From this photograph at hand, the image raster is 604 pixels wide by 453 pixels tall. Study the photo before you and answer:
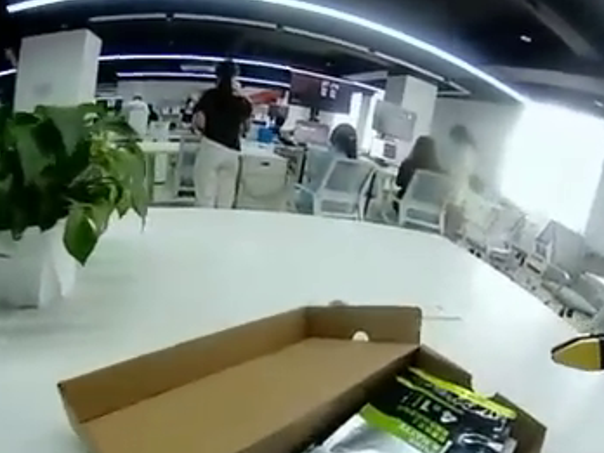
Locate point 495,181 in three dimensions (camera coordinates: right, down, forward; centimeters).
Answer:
(268.2, -79.7, 465.0)

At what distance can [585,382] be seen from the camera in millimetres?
486

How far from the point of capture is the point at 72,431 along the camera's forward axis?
24.0 cm

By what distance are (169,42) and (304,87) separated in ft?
11.318

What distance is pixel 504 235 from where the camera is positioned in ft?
11.526

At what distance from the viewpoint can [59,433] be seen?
0.764ft

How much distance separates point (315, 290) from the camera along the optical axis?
2.004 ft

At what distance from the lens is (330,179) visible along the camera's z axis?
105.66 inches

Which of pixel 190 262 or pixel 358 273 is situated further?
pixel 358 273

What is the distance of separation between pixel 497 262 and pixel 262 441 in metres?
4.196

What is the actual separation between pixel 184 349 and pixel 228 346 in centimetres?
5.0

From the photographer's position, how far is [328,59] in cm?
580.6

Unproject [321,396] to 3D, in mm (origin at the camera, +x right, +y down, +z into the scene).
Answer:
(15, 117, 235)

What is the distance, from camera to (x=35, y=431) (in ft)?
0.740

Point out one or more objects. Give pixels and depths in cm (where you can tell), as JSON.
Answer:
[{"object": "open cardboard shoe box", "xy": [224, 386], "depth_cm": 29.0}, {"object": "potted green plant", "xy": [33, 186]}]

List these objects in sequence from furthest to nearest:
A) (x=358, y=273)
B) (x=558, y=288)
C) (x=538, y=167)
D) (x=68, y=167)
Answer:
1. (x=538, y=167)
2. (x=558, y=288)
3. (x=358, y=273)
4. (x=68, y=167)

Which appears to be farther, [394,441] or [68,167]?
[68,167]

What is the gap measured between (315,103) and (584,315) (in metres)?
2.766
